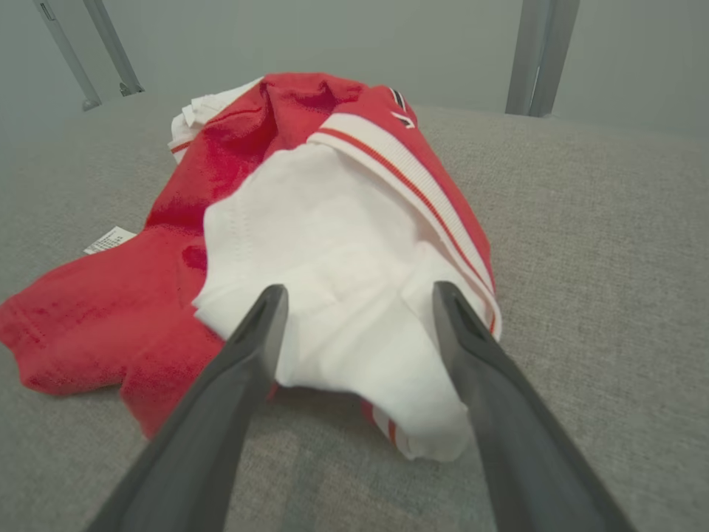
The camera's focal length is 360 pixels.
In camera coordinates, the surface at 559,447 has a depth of 2.5 inches.
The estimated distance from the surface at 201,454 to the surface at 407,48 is 27.0 inches.
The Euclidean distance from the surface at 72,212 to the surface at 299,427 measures 10.0 inches.
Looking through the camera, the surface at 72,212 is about 10.6 inches away.
